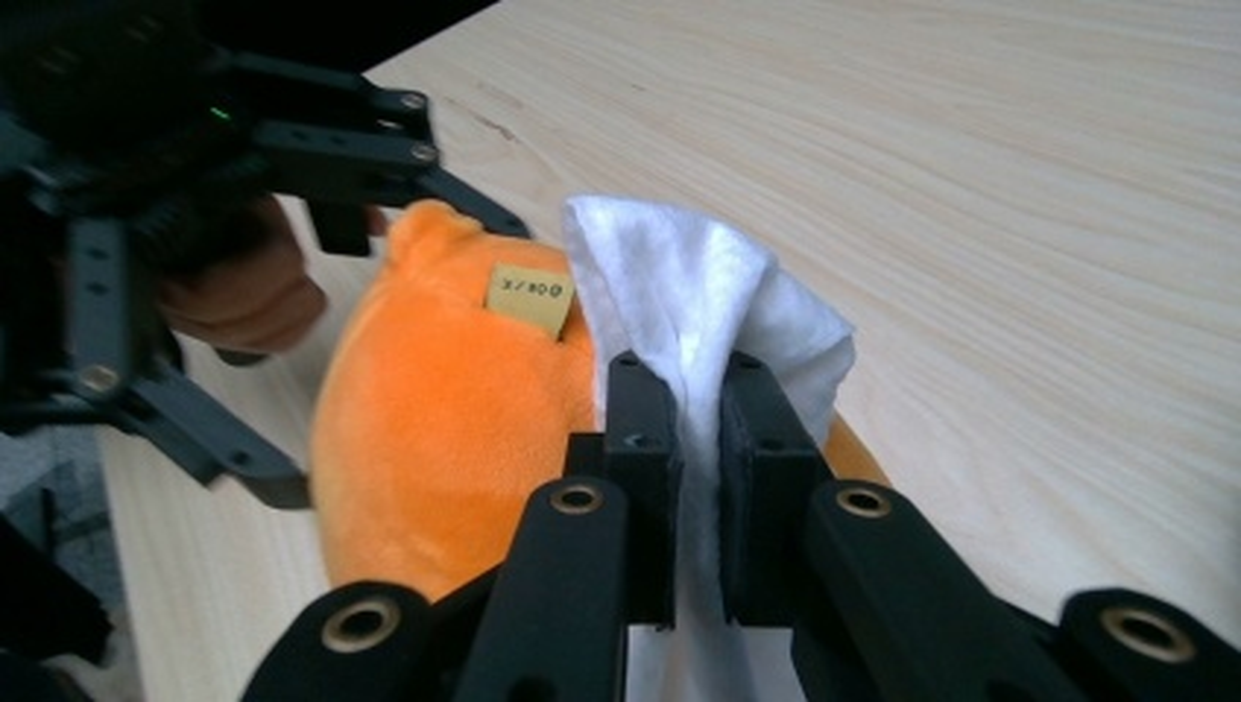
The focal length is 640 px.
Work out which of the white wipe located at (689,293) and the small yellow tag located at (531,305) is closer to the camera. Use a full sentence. Of the white wipe located at (689,293) and the small yellow tag located at (531,305), the one in front from the camera's view is the white wipe.
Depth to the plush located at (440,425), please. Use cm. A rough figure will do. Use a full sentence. Measured from the camera, the plush located at (440,425) is 11 cm away.
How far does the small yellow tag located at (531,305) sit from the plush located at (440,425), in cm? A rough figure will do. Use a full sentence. The direct distance between the plush located at (440,425) and the small yellow tag located at (531,305) works out to 3 cm.
